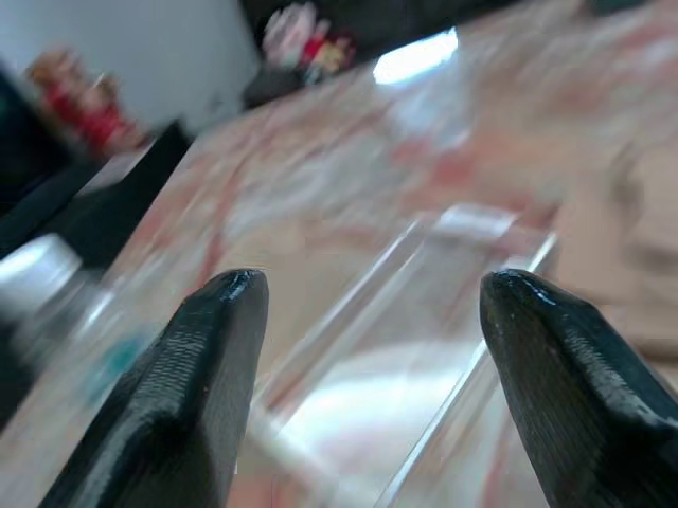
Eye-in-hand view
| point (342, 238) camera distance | 36 cm |
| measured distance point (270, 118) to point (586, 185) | 60 cm |
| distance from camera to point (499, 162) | 38 cm |
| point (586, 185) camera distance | 30 cm |
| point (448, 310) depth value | 26 cm |
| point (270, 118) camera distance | 78 cm |
